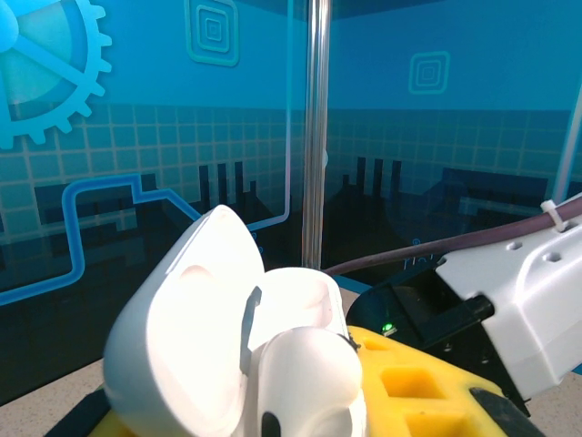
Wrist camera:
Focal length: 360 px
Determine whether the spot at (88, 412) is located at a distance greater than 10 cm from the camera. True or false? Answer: False
